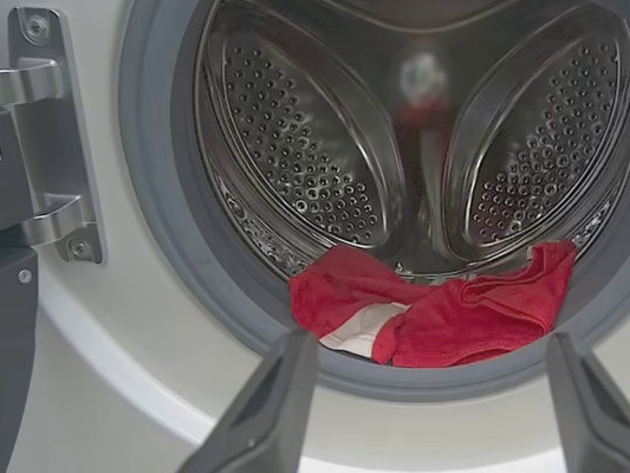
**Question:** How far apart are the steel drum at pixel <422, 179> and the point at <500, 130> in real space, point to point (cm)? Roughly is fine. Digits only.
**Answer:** 10

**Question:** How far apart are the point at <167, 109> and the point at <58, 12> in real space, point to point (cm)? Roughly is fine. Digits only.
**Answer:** 6

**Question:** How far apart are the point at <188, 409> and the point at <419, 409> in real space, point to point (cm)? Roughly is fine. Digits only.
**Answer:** 15

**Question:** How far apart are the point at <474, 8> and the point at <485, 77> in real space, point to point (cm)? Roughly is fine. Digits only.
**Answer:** 7

